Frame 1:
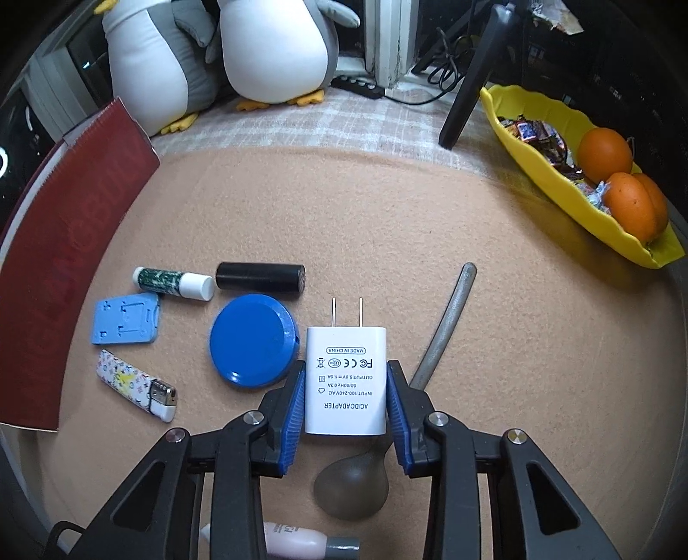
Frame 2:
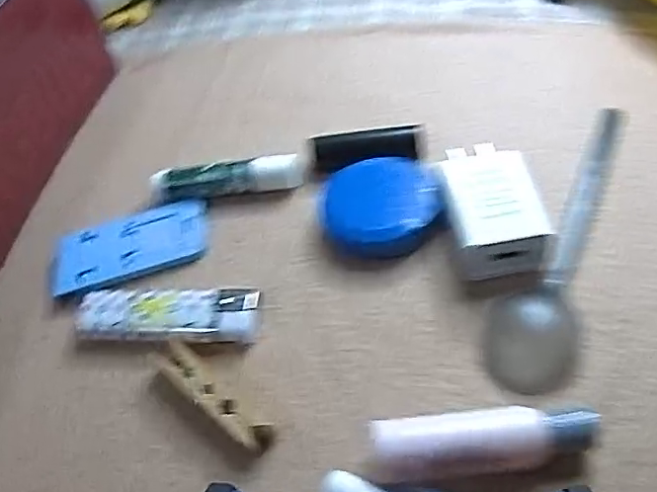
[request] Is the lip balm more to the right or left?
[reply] right
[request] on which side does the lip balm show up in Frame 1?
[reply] left
